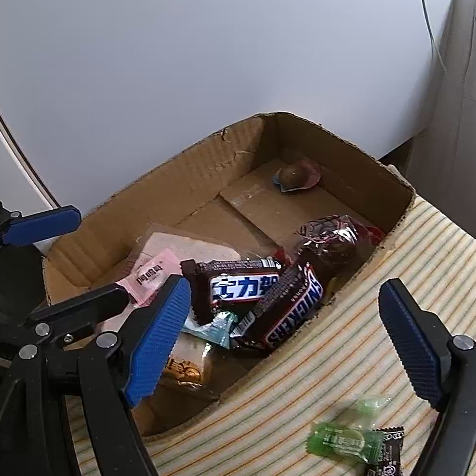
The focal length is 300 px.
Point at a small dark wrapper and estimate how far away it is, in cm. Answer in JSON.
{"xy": [233, 284], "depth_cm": 17.4}
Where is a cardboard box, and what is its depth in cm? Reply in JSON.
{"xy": [214, 191], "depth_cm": 28.5}
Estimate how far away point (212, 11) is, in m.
0.192
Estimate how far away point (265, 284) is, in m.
0.186
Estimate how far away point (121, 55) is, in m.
0.171
